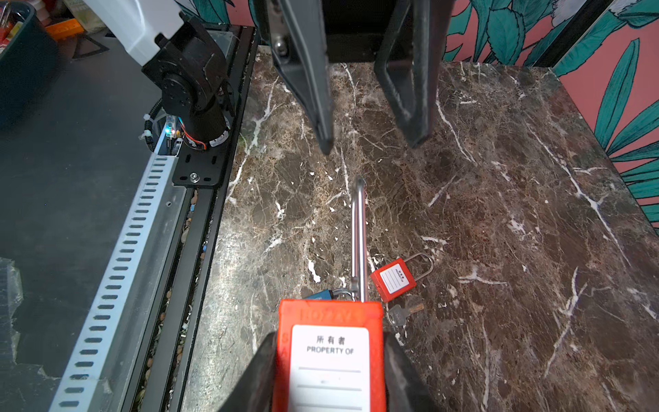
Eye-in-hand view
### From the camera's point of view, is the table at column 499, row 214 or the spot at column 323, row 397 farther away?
table at column 499, row 214

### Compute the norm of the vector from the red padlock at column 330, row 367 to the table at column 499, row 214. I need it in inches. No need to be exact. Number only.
16

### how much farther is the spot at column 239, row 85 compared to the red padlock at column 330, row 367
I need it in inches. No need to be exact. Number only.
15

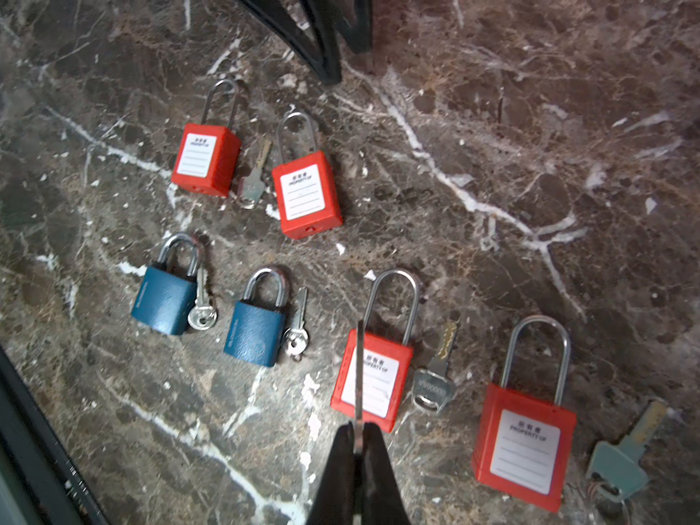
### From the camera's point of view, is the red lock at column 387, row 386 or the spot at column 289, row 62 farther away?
spot at column 289, row 62

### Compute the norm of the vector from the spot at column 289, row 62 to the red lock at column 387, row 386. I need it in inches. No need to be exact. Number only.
9

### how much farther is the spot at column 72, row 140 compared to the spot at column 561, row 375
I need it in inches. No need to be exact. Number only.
6

